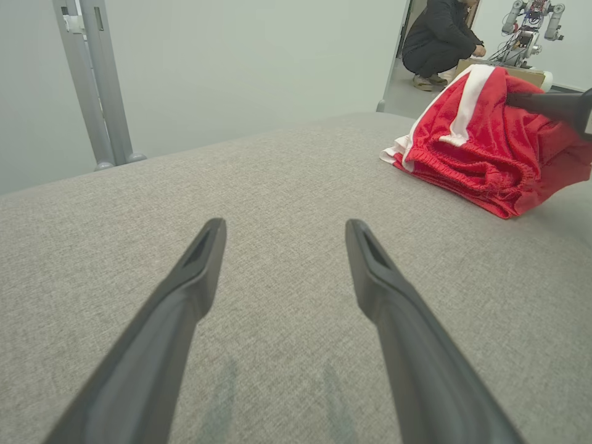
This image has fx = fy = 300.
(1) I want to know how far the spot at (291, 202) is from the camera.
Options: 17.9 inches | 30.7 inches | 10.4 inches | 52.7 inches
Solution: 10.4 inches
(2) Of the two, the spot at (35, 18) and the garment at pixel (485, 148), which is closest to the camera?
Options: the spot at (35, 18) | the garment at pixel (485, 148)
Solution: the garment at pixel (485, 148)
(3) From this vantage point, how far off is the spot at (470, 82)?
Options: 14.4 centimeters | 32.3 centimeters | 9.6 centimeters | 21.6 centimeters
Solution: 32.3 centimeters
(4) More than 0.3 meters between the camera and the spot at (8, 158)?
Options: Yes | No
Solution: Yes
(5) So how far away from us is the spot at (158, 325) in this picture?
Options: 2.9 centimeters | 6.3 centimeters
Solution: 6.3 centimeters
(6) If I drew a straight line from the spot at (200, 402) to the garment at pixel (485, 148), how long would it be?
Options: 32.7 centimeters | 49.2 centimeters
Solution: 32.7 centimeters
